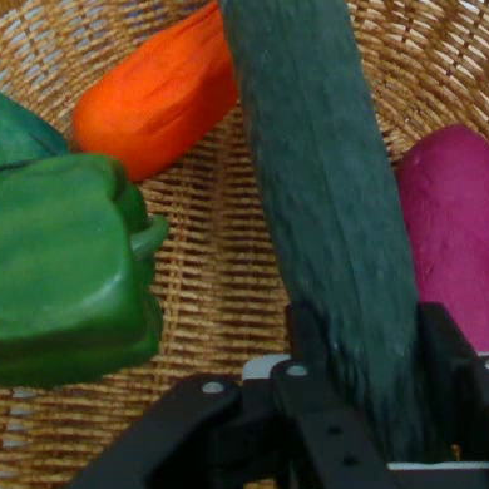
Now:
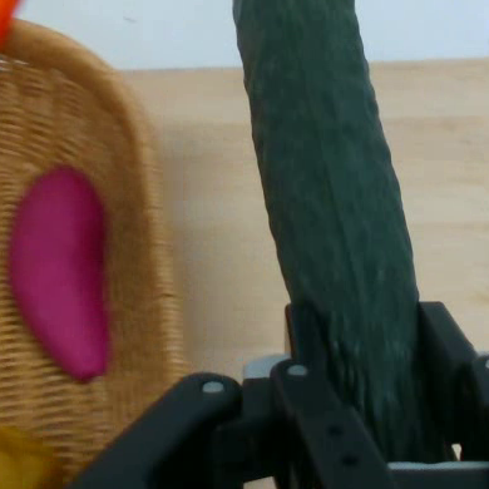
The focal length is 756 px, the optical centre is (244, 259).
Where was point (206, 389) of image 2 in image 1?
on the gripper
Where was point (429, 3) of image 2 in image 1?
out of view
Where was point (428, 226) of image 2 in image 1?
out of view
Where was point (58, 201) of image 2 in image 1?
[467, 181]
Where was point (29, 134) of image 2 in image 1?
[385, 79]
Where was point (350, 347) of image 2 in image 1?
moved
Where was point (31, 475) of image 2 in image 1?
out of view
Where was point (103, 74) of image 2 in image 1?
out of view
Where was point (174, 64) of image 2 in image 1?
out of view
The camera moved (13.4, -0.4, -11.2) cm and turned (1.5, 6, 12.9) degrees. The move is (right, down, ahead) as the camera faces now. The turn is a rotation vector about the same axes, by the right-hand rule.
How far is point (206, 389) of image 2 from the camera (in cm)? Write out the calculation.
Same point in image 1: it moves with the camera, so can't triangulate
Depth by eye: about 14.4 cm
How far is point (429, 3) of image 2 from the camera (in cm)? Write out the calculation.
Same point in image 1: out of view, so can't triangulate
Depth by eye: about 49.9 cm
